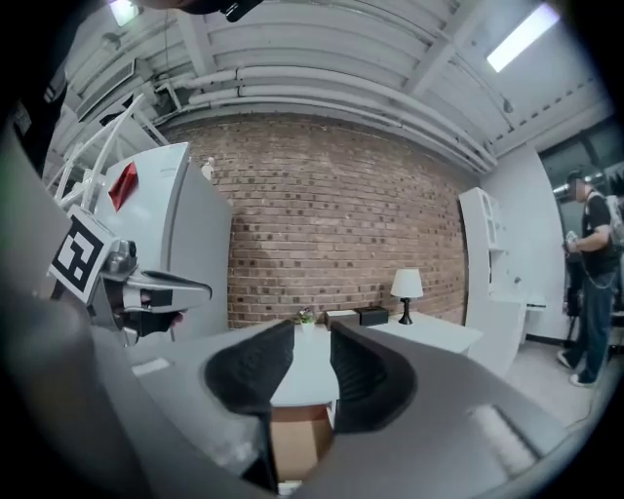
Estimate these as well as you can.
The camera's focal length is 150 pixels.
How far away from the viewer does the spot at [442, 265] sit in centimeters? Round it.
118 cm.
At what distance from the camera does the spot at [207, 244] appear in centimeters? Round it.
58 cm.
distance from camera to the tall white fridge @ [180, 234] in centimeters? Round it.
39 cm.
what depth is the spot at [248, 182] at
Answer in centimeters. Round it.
97 cm.
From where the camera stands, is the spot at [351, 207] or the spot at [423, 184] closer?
The spot at [351, 207].
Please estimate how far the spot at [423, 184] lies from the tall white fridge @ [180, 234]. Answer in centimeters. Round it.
190 cm.
